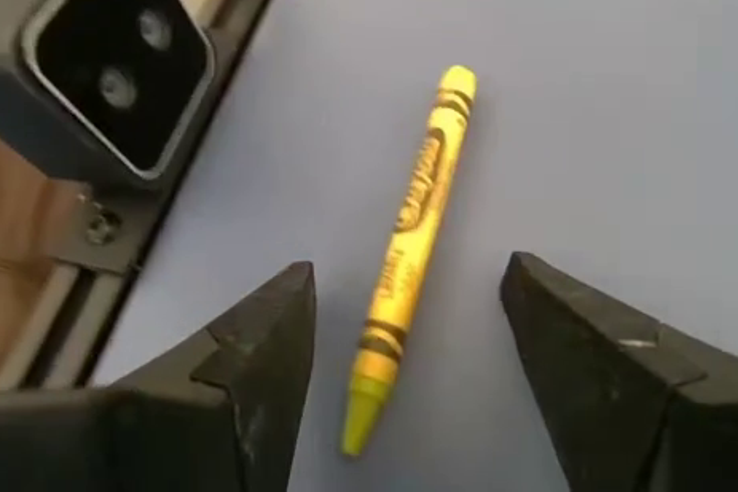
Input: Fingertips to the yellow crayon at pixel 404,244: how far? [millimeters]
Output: ~11 mm
